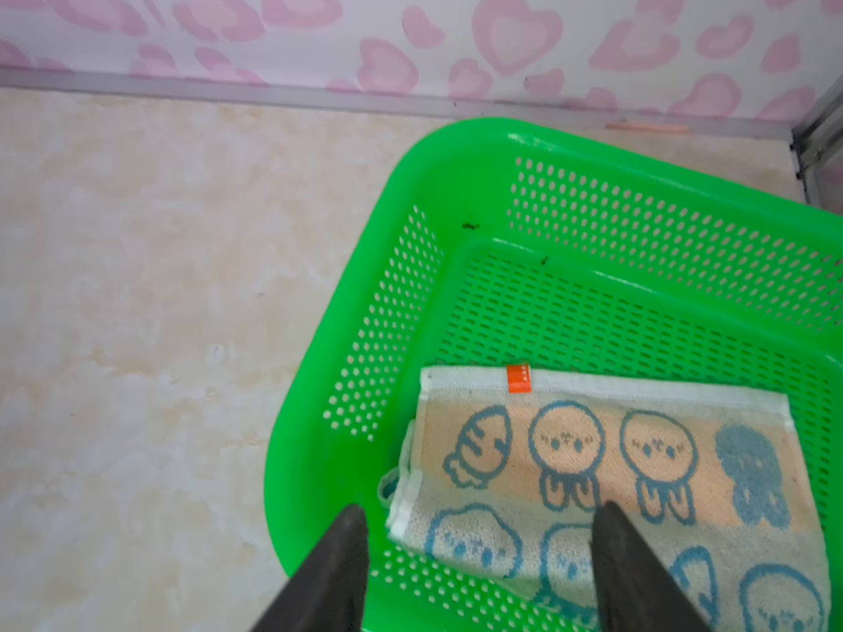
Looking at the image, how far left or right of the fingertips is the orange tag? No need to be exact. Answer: right by 3 centimetres
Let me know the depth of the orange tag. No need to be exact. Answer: 31 centimetres
